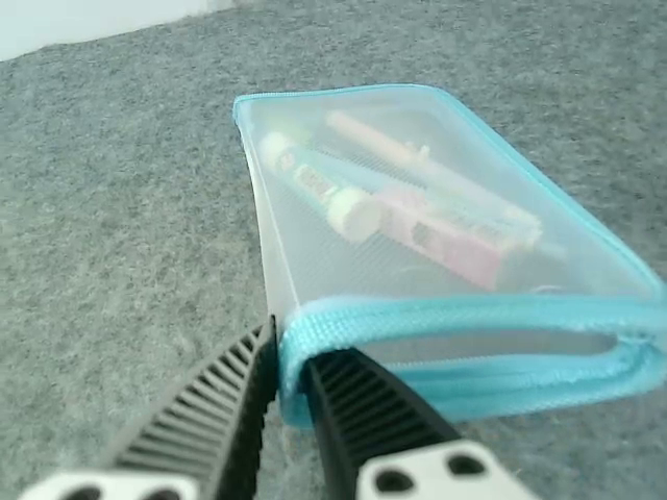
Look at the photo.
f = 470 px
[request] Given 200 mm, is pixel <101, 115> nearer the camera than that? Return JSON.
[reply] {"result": false}
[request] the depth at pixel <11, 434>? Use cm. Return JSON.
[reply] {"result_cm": 19.0}
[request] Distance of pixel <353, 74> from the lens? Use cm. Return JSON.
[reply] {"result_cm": 32.0}
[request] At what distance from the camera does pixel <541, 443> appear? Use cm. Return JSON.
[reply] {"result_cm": 17.4}
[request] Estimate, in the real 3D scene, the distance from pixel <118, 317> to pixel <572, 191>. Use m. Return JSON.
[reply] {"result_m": 0.235}
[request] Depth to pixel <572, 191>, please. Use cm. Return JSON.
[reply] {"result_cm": 24.6}
